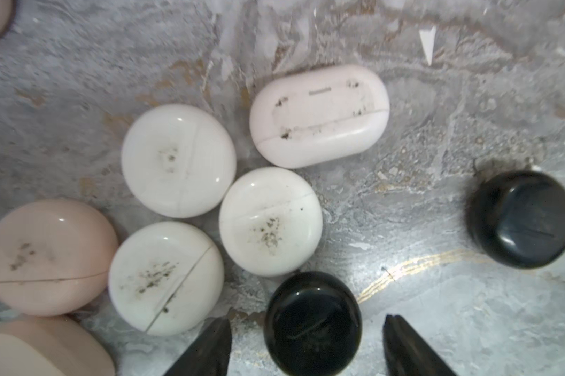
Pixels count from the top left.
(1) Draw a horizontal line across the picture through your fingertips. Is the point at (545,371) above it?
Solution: no
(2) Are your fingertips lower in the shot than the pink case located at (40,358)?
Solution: no
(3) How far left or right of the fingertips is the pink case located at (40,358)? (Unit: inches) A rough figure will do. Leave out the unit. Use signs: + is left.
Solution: 4
